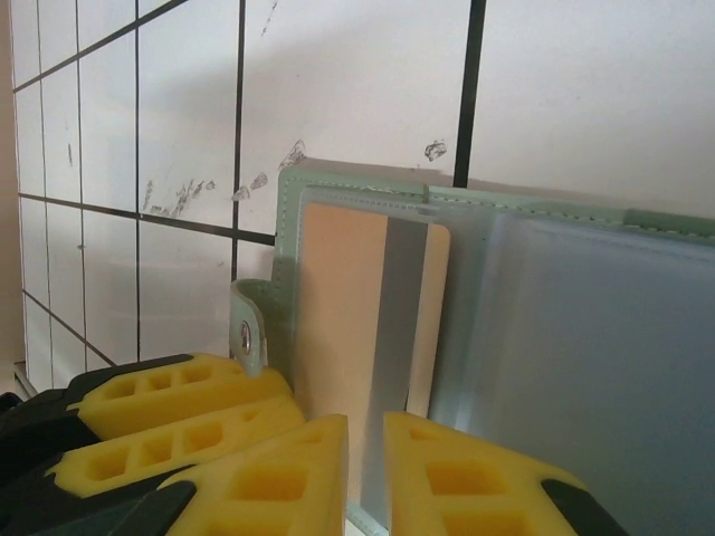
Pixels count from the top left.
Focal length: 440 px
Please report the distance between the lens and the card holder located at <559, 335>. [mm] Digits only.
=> 88
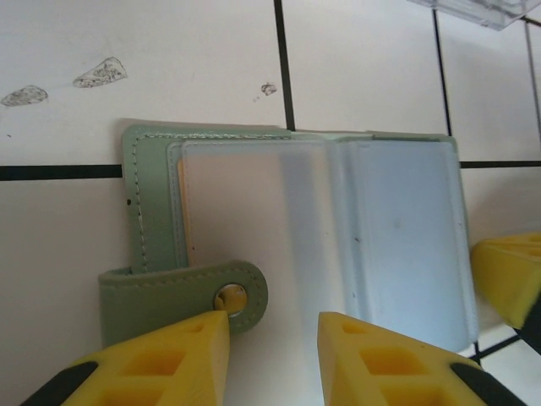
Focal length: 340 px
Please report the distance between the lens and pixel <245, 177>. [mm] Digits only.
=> 116
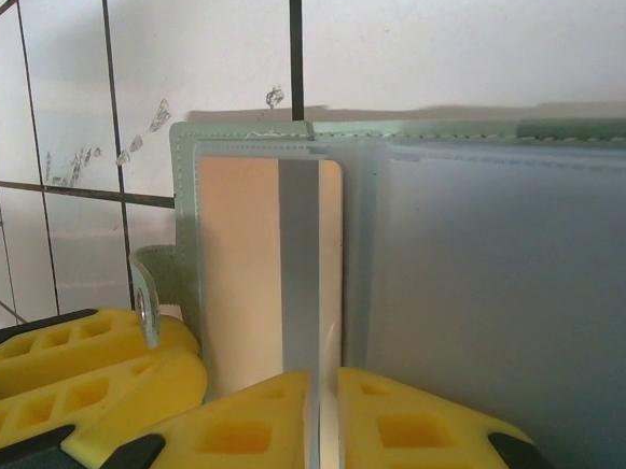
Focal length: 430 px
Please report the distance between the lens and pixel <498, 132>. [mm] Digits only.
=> 73
